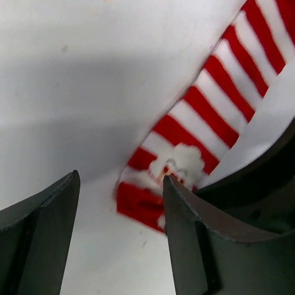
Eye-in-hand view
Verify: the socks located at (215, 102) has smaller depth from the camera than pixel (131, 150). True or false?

false

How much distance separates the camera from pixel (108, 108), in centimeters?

roughly 18.0 cm

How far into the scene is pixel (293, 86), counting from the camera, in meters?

roughly 0.289 m

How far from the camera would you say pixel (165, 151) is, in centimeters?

roughly 21.8 cm

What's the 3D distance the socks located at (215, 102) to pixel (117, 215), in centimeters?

roughly 13.3 cm

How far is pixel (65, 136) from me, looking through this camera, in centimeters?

roughly 16.9 cm

